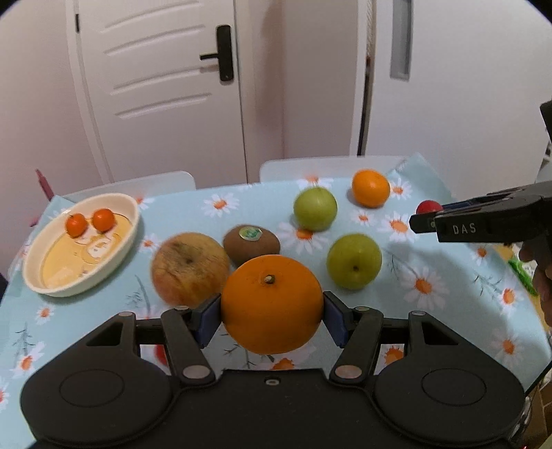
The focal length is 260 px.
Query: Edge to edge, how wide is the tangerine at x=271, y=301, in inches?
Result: 2.1 inches
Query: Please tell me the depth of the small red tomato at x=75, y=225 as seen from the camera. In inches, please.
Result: 11.9 inches
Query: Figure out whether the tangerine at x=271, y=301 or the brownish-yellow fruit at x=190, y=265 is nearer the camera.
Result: the tangerine
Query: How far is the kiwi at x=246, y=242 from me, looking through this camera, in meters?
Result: 0.253 meters
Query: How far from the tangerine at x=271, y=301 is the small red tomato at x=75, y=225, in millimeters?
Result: 349 millimeters
